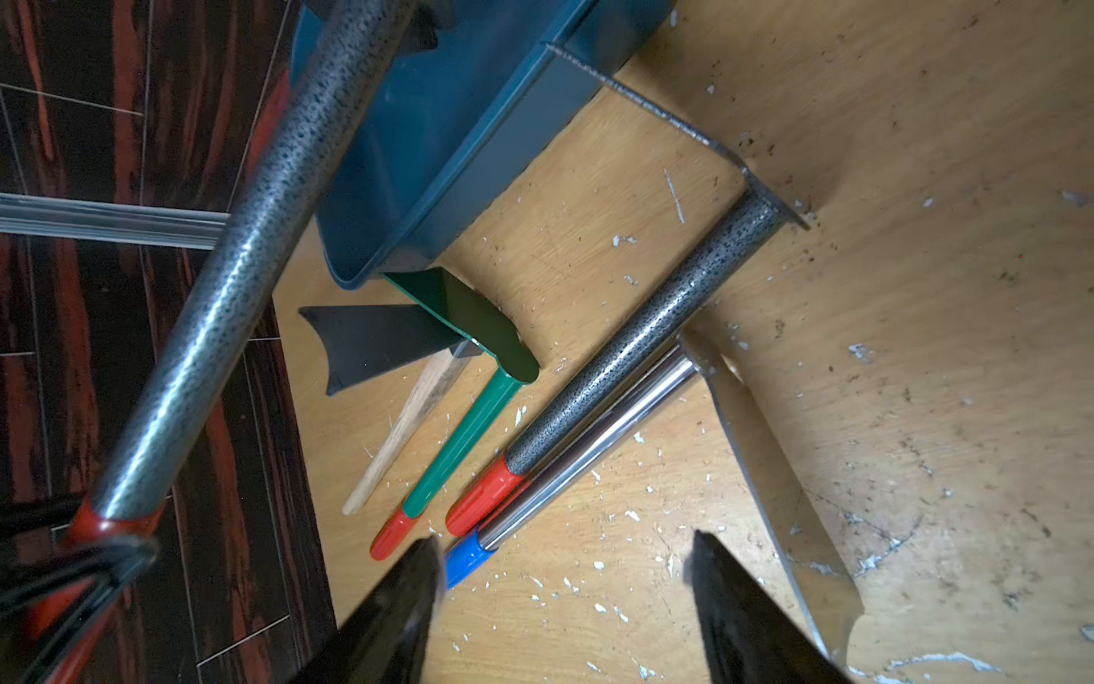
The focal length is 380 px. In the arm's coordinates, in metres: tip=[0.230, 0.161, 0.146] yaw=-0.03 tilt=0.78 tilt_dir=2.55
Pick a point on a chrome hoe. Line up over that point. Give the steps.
Chrome hoe: pixel (592, 449)
Where the gripper would land: (729, 426)
Error right in the picture ≈ -0.070 m
Error up in the picture ≈ -0.022 m
Picture right, in the arm's axes = (cos(yaw), sin(yaw)) = (cos(-0.03), sin(-0.03)) = (1.000, -0.030)
Picture up, in the arm's axes = (-sin(yaw), cos(yaw)) = (0.030, 1.000)
Move = error right × picture right + error up × picture up = -0.070 × (1.000, -0.030) + (-0.022) × (0.030, 1.000) = (-0.071, -0.020) m
New position = tip + move = (0.230, 0.161) + (-0.071, -0.020) = (0.159, 0.141) m
Length of the move = √((-0.071)² + (-0.020)²) = 0.074 m
Already lined up (within 0.02 m)? 0.074 ≥ 0.02, so no
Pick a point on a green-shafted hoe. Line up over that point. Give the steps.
Green-shafted hoe: pixel (468, 439)
Where the gripper would land: (729, 426)
Error right in the picture ≈ -0.203 m
Error up in the picture ≈ -0.046 m
Picture right, in the arm's axes = (cos(yaw), sin(yaw)) = (cos(-0.03), sin(-0.03)) = (1.000, -0.030)
Picture up, in the arm's axes = (-sin(yaw), cos(yaw)) = (0.030, 1.000)
Move = error right × picture right + error up × picture up = -0.203 × (1.000, -0.030) + (-0.046) × (0.030, 1.000) = (-0.204, -0.040) m
New position = tip + move = (0.230, 0.161) + (-0.204, -0.040) = (0.026, 0.121) m
Length of the move = √((-0.204)² + (-0.040)²) = 0.208 m
Already lined up (within 0.02 m)? 0.208 ≥ 0.02, so no
